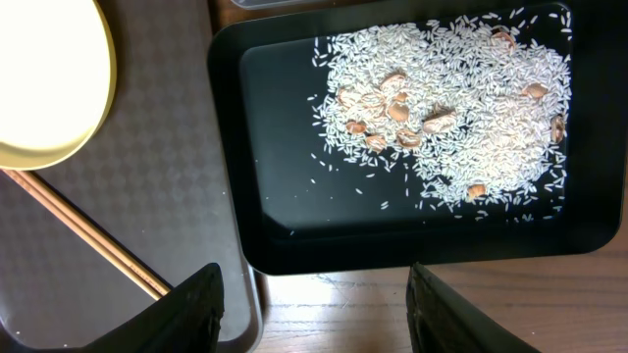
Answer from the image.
How far ahead of the fingertips, along the approach axis, is the black tray seen at (265, 75) (millimeters)?
191
Vertically, in the gripper's view, how far is the black tray seen at (265, 75) from the jaws' center line (millimeters)? Positive means down.
-39
What's the left-right separation from the fingertips to the yellow plate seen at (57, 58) (millimeters)? Positive means right.
-212
Quick one: lateral offset from the jaws to the black tray seen at (265, 75) (millimeters)? Count right as positive.
-37
What's the camera depth reading for the yellow plate (millimeters)?
262
